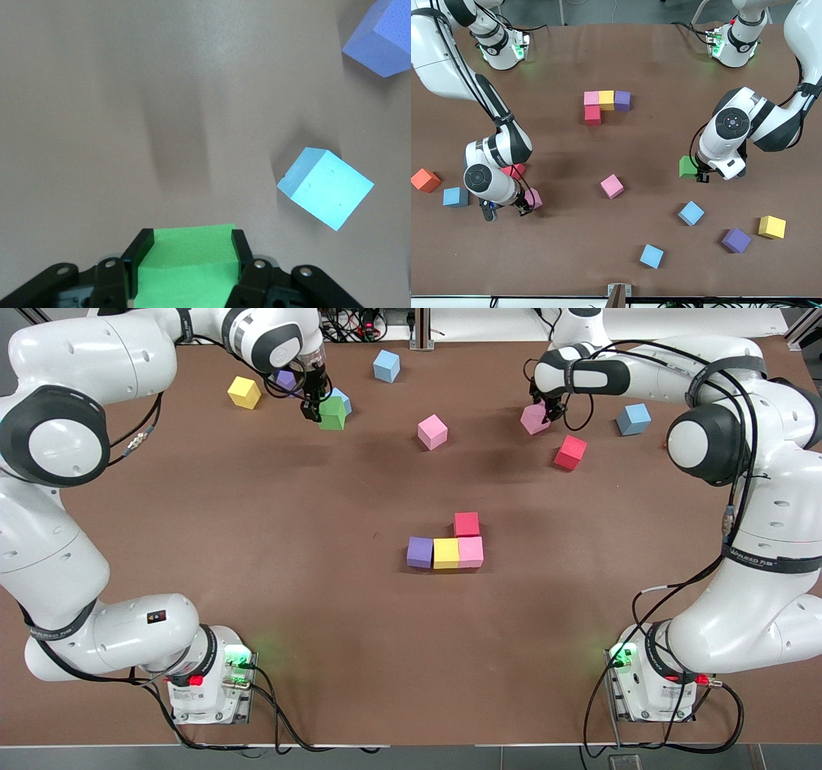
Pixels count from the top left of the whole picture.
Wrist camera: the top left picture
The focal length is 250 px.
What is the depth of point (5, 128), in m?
0.318
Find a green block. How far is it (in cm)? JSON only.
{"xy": [187, 257], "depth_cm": 13.5}
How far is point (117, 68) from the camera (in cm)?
30.5
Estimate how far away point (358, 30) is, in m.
0.276
